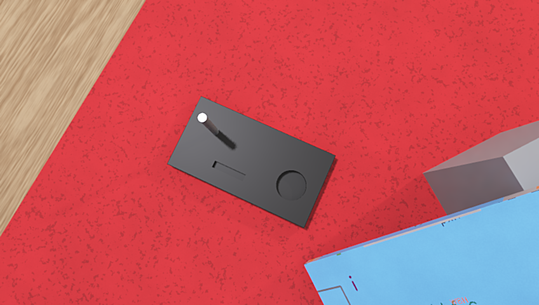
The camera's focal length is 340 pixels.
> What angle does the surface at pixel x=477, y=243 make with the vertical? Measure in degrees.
Roughly 49 degrees.
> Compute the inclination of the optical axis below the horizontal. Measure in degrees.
Roughly 81 degrees.
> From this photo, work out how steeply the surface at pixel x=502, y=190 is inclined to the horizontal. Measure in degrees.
Roughly 90 degrees.
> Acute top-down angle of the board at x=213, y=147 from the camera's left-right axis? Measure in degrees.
Roughly 25 degrees.
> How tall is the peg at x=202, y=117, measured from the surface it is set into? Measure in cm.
Roughly 5 cm.
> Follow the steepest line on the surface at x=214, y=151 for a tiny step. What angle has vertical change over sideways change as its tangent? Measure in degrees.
Roughly 0 degrees.
